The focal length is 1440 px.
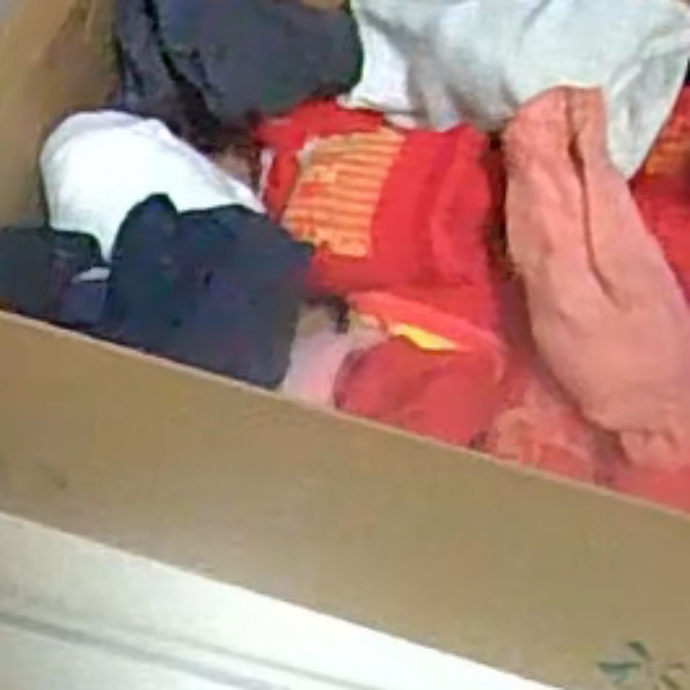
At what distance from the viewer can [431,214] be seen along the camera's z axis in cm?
55.5

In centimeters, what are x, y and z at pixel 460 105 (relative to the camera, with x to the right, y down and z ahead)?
(4.6, -9.5, 58.1)

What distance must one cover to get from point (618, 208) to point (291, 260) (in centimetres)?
12.2

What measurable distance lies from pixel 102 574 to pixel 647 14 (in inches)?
11.43

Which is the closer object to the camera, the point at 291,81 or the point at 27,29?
the point at 27,29

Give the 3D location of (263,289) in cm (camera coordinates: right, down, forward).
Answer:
(-3.2, -2.2, 56.2)

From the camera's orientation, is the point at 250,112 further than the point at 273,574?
Yes

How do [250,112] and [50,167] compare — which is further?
[250,112]

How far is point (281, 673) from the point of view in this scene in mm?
502

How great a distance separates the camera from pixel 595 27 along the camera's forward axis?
55.2 cm

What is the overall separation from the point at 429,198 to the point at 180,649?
19.3 centimetres

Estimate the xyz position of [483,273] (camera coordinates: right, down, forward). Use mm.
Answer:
(54, -28, 567)

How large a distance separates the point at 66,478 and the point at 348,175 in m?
0.159

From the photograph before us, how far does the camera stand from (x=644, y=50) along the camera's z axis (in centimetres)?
55.5

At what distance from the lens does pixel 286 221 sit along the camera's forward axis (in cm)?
55.1

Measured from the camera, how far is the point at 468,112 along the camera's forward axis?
1.911 feet

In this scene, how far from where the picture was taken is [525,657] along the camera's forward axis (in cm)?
50.9

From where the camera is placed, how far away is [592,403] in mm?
523

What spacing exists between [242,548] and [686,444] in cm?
16.0

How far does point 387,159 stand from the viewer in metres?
0.558

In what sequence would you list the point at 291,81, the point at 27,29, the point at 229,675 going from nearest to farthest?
the point at 229,675, the point at 27,29, the point at 291,81

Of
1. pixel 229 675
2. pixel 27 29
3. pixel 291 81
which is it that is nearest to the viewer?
pixel 229 675

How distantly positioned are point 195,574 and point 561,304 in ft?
0.540
